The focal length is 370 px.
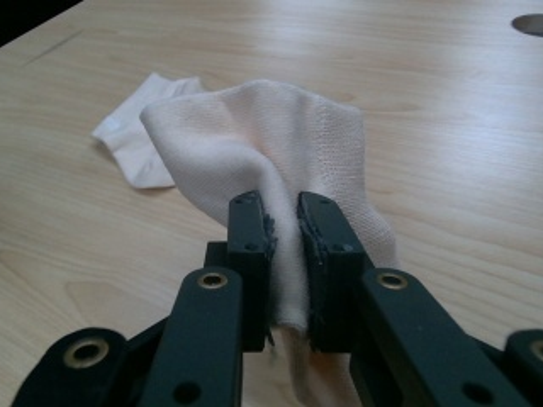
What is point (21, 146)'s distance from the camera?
0.28 m

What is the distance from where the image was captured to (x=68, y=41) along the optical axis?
41.8 centimetres

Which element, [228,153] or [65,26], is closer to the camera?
[228,153]

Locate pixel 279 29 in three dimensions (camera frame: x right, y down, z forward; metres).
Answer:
(0.008, -0.185, 0.391)

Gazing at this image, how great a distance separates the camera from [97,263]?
0.673 ft

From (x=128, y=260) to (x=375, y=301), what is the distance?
173 mm

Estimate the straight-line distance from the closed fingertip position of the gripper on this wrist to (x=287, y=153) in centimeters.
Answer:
2.4

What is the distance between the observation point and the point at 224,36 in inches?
15.40

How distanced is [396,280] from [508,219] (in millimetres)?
173

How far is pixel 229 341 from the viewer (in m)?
0.05

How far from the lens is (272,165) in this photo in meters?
0.11

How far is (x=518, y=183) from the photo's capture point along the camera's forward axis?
0.23 m

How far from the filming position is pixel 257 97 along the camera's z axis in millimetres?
122

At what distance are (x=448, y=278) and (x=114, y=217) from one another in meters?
0.19

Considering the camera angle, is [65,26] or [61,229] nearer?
[61,229]

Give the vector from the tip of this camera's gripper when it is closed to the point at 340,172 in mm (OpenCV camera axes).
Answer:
(20, -17, 8)

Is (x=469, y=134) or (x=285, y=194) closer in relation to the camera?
(x=285, y=194)

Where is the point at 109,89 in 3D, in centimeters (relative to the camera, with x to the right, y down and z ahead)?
(-15.2, -10.7, 33.6)

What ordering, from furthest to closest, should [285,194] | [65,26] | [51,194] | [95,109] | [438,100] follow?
[65,26] → [95,109] → [438,100] → [51,194] → [285,194]

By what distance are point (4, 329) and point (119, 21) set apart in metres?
0.40

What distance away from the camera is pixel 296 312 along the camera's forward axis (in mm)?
85

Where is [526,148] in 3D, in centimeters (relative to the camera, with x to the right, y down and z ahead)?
(16.4, -3.6, 24.6)

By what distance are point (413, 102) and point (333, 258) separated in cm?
24.8

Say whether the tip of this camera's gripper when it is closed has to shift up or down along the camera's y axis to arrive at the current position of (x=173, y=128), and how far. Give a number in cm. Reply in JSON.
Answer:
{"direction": "up", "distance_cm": 3.1}

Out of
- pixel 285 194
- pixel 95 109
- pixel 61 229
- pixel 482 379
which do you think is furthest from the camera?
pixel 95 109

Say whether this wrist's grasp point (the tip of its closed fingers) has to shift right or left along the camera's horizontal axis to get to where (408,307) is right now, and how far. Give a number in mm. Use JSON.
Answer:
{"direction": "right", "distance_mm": 21}

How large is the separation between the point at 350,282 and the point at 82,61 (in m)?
0.41
